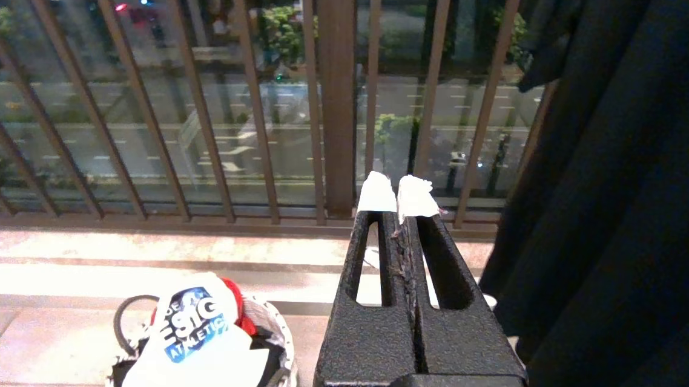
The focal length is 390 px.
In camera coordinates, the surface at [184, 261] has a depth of 1125 mm.
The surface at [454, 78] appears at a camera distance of 847 mm.
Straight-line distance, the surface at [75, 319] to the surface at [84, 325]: 44 mm.
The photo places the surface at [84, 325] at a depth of 1287 mm.
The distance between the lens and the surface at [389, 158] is 1010 mm.
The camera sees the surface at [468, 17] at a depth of 759 mm.
